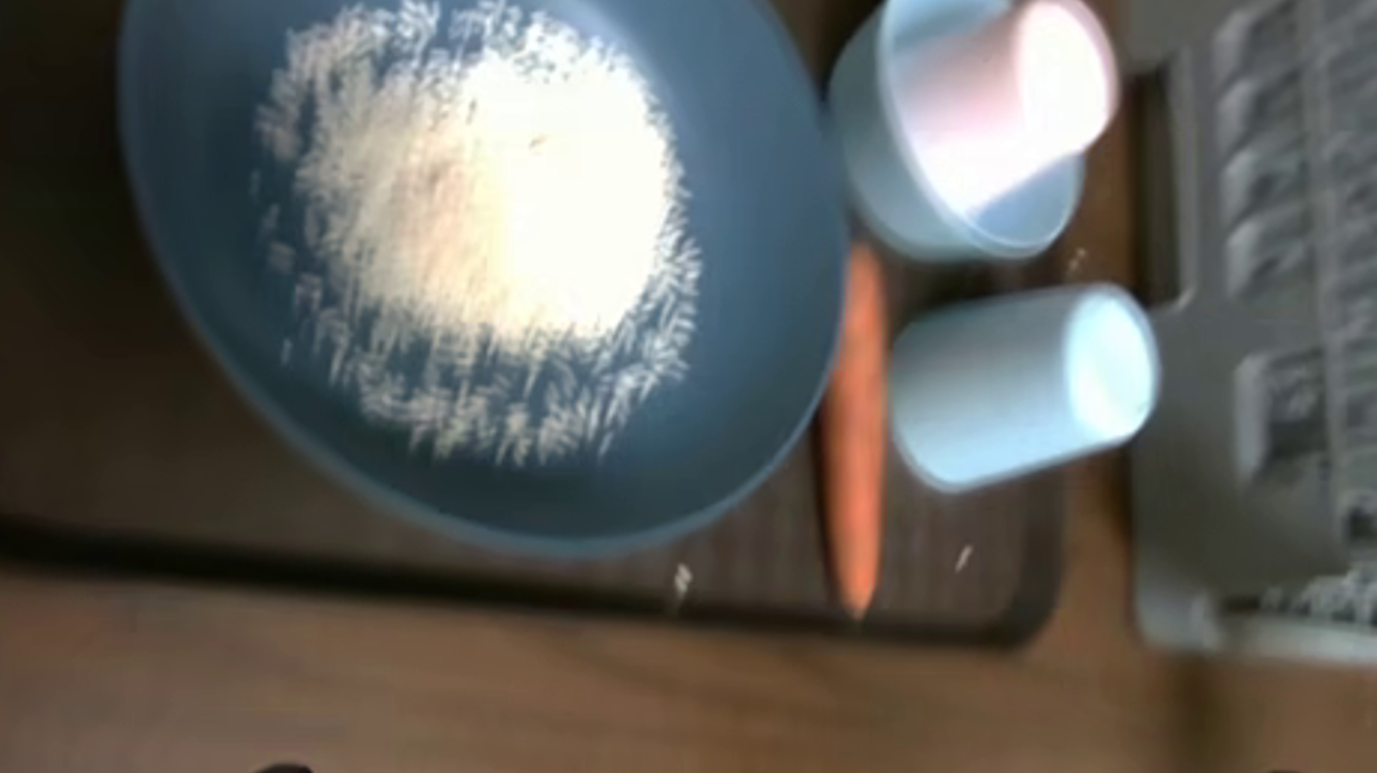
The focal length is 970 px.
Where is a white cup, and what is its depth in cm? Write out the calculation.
Location: (1008, 88)
Edges: (909, 153), (1106, 40)
Span in pixels = √((1106 − 909)² + (153 − 40)²) = 227 px
Actual span ≈ 8.3 cm
Distance = focal length × actual span ÷ span in pixels = 970 × 8.3 ÷ 227 = 35.5 cm
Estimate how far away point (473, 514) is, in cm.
23.8
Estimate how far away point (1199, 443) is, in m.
0.484
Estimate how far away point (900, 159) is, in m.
0.354
